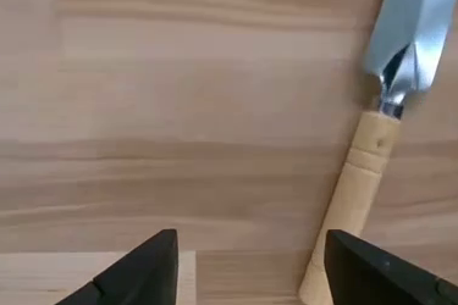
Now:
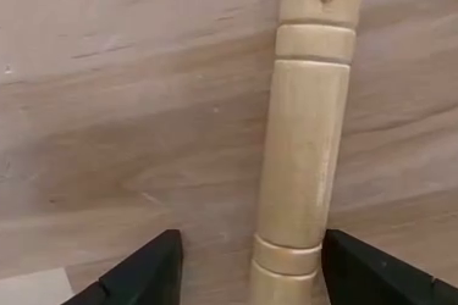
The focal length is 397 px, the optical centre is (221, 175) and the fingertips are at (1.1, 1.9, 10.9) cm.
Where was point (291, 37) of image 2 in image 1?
[358, 156]
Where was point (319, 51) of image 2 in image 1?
[370, 166]
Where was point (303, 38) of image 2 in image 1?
[364, 158]
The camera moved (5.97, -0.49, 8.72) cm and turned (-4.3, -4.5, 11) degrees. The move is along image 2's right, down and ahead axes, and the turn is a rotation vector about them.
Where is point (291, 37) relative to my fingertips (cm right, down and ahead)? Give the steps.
Match in image 1: (358, 156)
Lens distortion: small
Without the rotation = (358, 156) rotated by (4.3, 4.5, -11) degrees = (386, 95)
Shift in x = 386 − 291 = 95 px
Pixels from centre = 386 − 221 = 165 px
Depth = (focal length × move right − pixels from centre × move ahead) / shift = (397 × 5.97 − 165 × 8.72) / 95 = (2370.09 − 1438.8) / 95 = 931.29 / 95 = 9.8 cm
Right of the camera = (x − centre x) × depth / focal length = (291 − 221) × 9.8 / 397 = 1.7 cm
Down from the camera = (y − centre y) × depth / focal length = (37 − 175) × 9.8 / 397 = -3.4 cm
Offset = (right, down, depth) − fingertips = (1.7, -3.4, 9.8) − (1.1, 1.9, 10.9) = (0.6, -5.3, -1.1) cm
If I closed now, would that point be between the fingertips? no
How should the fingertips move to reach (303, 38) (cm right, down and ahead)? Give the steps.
Match in image 1: (364, 158)
Lens distortion: small
Without the rotation = (364, 158) rotated by (4.3, 4.5, -11) degrees = (392, 96)
Shift in x = 392 − 303 = 89 px
Pixels from centre = 392 − 221 = 171 px
Depth = (focal length × move right − pixels from centre × move ahead) / shift = (397 × 5.97 − 171 × 8.72) / 89 = (2370.09 − 1491.12) / 89 = 878.97 / 89 = 9.9 cm
Right of the camera = (x − centre x) × depth / focal length = (303 − 221) × 9.9 / 397 = 2.0 cm
Down from the camera = (y − centre y) × depth / focal length = (38 − 175) × 9.9 / 397 = -3.4 cm
Offset = (right, down, depth) − fingertips = (2.0, -3.4, 9.9) − (1.1, 1.9, 10.9) = (0.9, -5.3, -1.0) cm
If I closed now, would that point be between the fingertips? no
